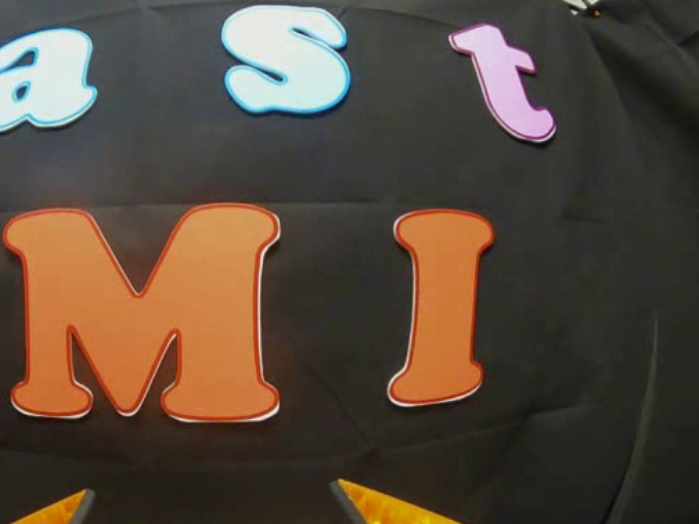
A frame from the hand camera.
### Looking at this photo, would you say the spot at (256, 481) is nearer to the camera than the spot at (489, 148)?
yes

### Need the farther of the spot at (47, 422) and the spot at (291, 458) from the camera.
spot at (291, 458)

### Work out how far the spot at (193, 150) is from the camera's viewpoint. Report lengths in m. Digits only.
0.508

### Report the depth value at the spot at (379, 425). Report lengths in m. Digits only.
0.580

